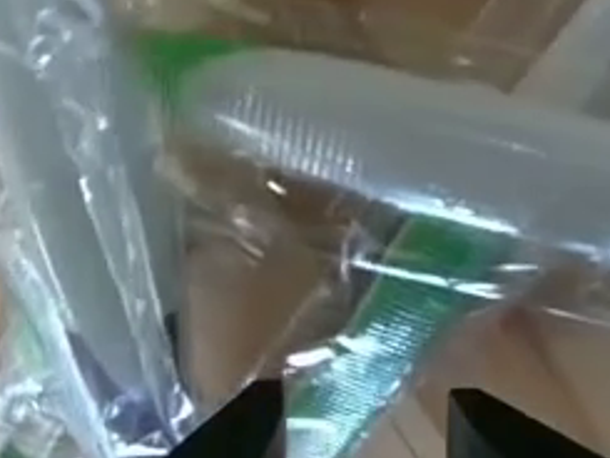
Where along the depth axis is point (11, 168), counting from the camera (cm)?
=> Around 11.2 centimetres.
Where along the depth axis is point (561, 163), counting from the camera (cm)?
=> Around 9.5 centimetres.
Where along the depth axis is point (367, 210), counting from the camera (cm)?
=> Around 11.0 centimetres.
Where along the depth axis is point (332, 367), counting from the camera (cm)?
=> Around 12.5 centimetres.
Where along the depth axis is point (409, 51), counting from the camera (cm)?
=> Around 10.1 centimetres.
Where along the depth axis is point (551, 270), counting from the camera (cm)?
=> Around 10.9 centimetres.
